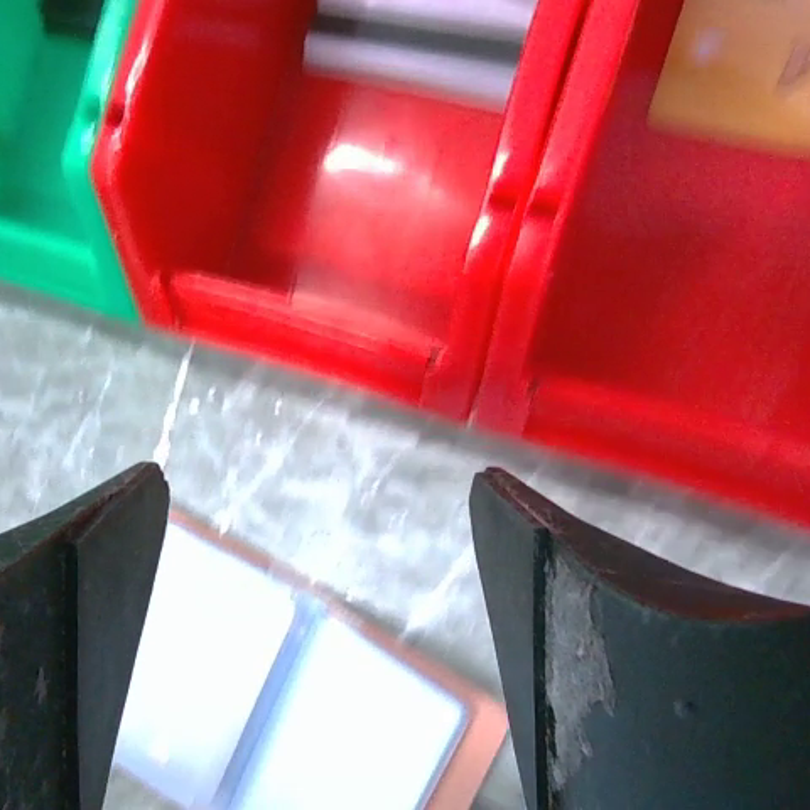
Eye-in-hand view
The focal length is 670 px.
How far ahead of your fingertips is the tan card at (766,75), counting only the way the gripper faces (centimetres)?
13.0 centimetres.
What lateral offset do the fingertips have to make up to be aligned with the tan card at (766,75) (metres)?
Right 0.137 metres.
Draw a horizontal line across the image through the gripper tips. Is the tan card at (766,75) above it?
Yes.
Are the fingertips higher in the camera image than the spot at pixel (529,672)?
Yes.
